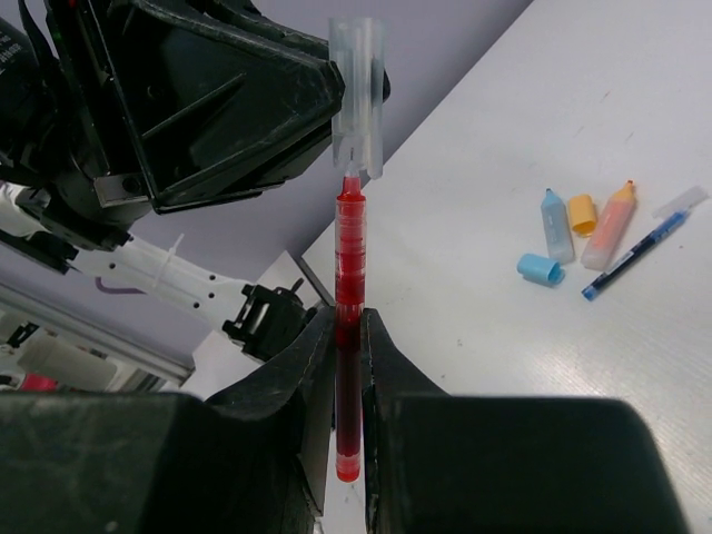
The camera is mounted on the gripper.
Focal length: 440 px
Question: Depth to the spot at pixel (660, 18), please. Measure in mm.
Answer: 547 mm

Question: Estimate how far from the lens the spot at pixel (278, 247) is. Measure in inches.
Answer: 32.2 in

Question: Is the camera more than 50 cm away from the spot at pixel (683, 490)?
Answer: Nope

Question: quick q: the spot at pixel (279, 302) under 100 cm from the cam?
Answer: Yep

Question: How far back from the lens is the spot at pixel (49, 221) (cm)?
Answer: 25.5 cm

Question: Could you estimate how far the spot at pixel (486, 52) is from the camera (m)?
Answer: 0.772 m

